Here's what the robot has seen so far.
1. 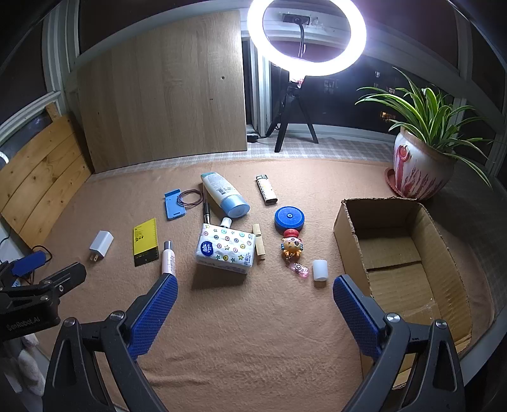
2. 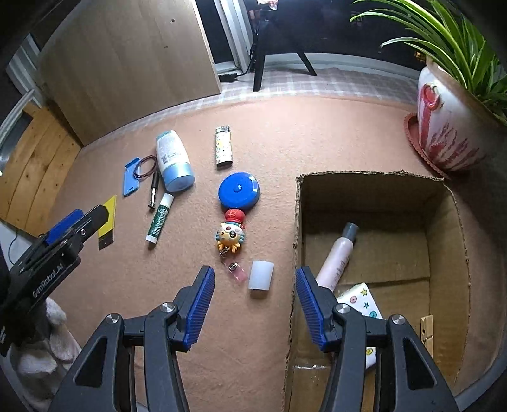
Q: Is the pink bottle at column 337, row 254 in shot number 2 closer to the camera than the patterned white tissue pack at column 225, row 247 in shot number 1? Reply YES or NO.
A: YES
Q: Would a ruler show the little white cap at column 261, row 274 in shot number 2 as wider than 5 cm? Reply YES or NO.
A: NO
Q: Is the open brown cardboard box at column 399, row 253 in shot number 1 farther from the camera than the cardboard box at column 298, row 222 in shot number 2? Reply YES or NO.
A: YES
